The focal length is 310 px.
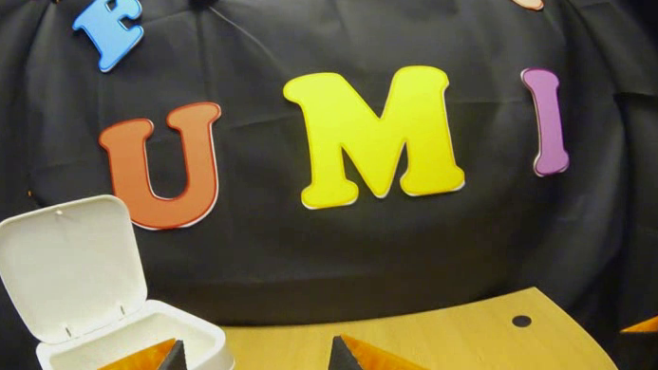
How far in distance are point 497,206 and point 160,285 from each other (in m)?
0.788

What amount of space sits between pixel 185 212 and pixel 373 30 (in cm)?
60.1

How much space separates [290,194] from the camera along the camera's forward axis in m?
0.580

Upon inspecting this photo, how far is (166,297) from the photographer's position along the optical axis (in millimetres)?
591

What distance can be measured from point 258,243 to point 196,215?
14.5 centimetres

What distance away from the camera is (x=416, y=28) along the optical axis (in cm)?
59.0

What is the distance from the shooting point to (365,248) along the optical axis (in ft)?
1.967

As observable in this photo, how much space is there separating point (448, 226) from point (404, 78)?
0.350m

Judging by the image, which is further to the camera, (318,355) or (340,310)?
(340,310)

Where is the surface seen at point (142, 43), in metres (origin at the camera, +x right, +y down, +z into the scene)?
(-0.417, -0.414, 0.563)

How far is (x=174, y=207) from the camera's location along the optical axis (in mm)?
567

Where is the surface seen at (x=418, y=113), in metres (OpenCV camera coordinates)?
(0.183, -0.163, 0.578)

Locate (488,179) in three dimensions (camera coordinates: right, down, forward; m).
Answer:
(0.352, -0.022, 0.601)

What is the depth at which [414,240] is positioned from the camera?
1.973 ft

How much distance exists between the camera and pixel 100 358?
23.4cm

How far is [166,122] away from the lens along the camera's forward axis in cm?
56.6

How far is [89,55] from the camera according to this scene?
555 millimetres

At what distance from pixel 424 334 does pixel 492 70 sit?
2.206 ft

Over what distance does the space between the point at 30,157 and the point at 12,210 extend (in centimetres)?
18.4
